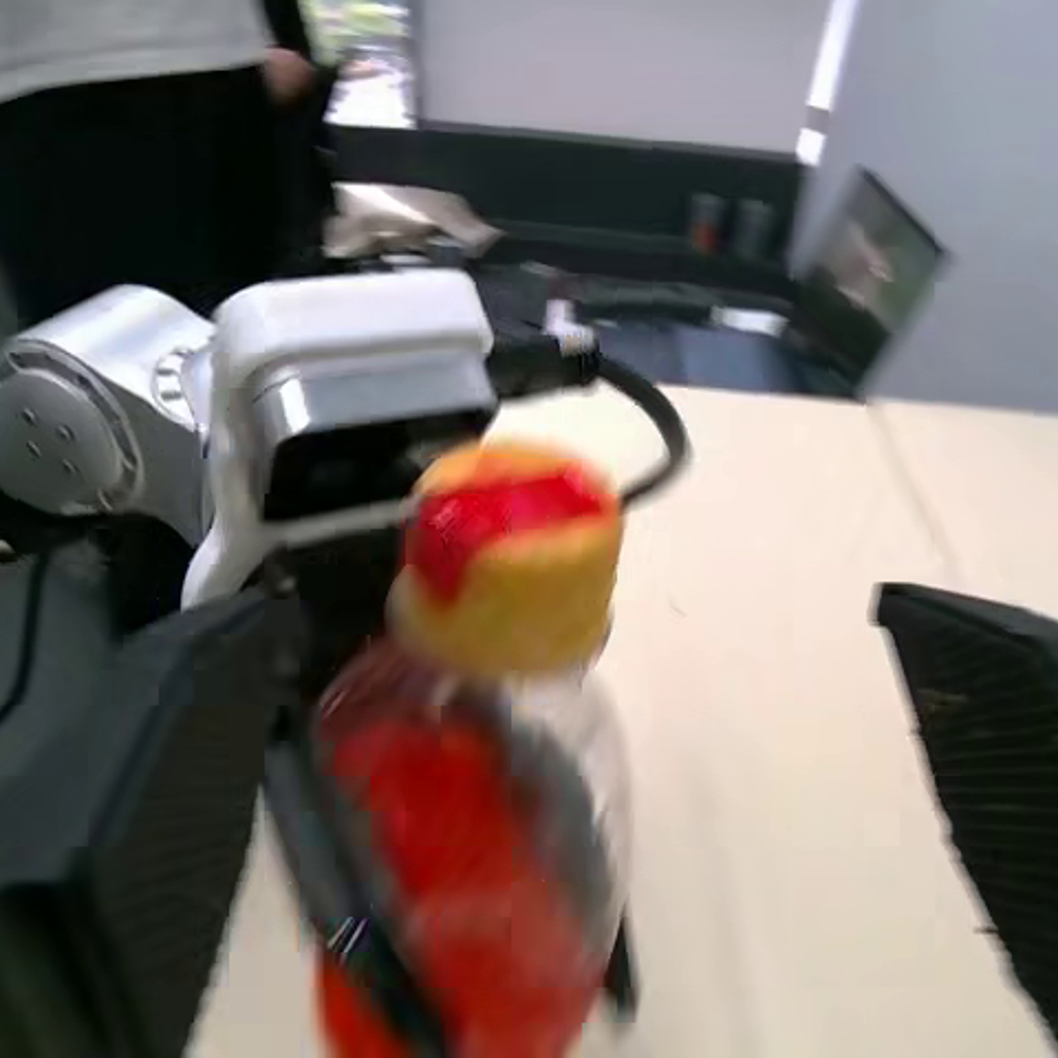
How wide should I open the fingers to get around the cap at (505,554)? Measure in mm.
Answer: roughly 29 mm
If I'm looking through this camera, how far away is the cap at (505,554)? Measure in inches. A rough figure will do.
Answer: roughly 4 in
